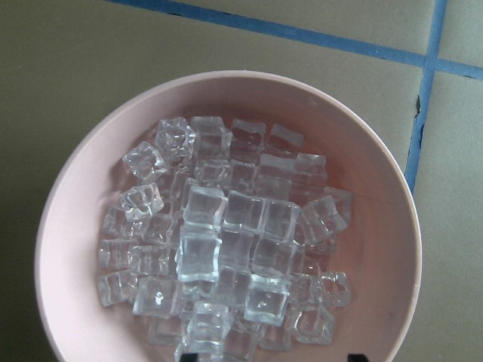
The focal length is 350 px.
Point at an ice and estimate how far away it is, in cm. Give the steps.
Pixel: (141, 201)
Edges: (123, 208), (159, 195)
Size in the image = sqrt((159 - 123)**2 + (208 - 195)**2) = 38 px
True size ~ 2.4 cm
Distance from the camera = focal length * true size / size in the image = 350 * 2.4 / 38 = 22.1 cm
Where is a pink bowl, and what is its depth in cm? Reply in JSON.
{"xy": [378, 254], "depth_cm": 22.1}
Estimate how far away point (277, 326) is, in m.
0.23
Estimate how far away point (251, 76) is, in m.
0.18
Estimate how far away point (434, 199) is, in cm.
29.7
